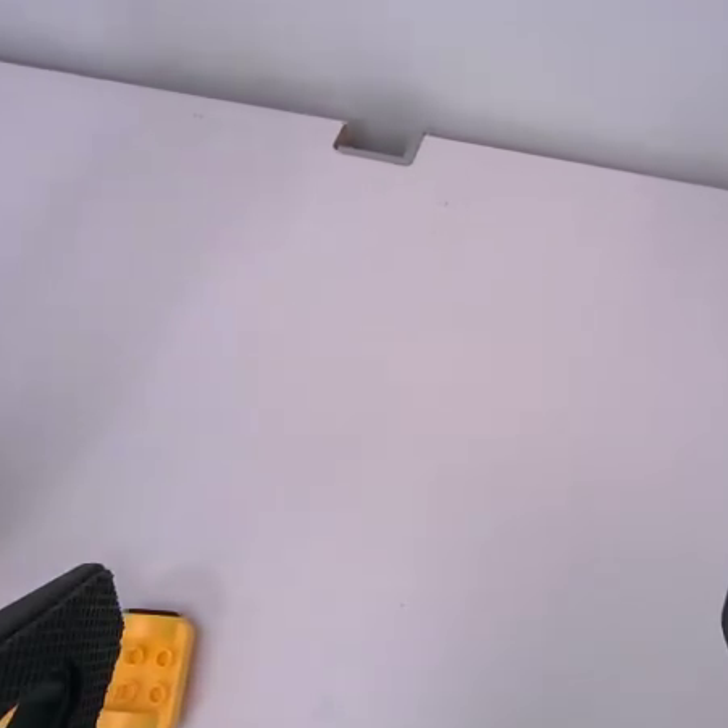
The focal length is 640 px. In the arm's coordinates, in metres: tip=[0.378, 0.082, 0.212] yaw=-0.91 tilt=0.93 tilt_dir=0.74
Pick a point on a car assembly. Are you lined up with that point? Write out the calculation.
Car assembly: at (152, 667)
Going straight down, the gripper lands at: (481, 661)
Gap right in the picture: about -0.162 m
Gap up in the picture: about -0.002 m
Picture right, in the arm's axes = (cos(yaw), sin(yaw)) = (cos(-0.91), sin(-0.91)) = (0.614, -0.790)
Picture up, in the arm's axes = (-sin(yaw), cos(yaw)) = (0.790, 0.614)
Move = gap right * picture right + gap up * picture up = -0.162 * (0.614, -0.790) + (-0.002) * (0.790, 0.614) = (-0.101, 0.127) m
New position = tip + move = (0.378, 0.082) + (-0.101, 0.127) = (0.277, 0.209) m
Length of the move = sqrt((-0.101)^2 + 0.127^2) = 0.162 m
Lined up (within 0.02 m)? 0.162 >= 0.02, so no
